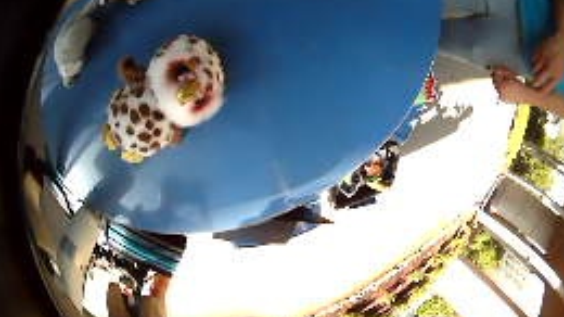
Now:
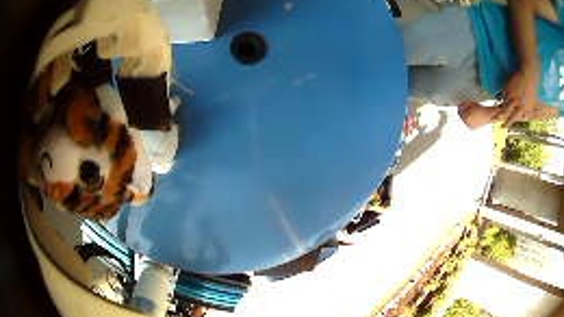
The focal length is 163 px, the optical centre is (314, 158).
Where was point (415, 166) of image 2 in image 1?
[425, 151]
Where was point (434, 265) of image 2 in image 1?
[422, 257]
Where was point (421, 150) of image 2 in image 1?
[435, 139]
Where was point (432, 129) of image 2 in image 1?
[451, 116]
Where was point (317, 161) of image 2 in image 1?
[270, 68]
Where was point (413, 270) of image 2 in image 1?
[400, 257]
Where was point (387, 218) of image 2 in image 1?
[384, 199]
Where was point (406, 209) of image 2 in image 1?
[406, 193]
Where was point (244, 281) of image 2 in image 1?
[175, 244]
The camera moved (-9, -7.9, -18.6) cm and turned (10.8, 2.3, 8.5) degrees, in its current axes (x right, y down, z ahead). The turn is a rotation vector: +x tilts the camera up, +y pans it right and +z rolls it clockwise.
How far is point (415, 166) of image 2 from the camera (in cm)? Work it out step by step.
In image 1: (425, 151)
Lens distortion: too large to triangulate
Depth by eye ≈ 220.8 cm
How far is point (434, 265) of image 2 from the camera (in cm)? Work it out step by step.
In image 1: (422, 257)
Lens distortion: too large to triangulate
Depth by eye ≈ 362.4 cm
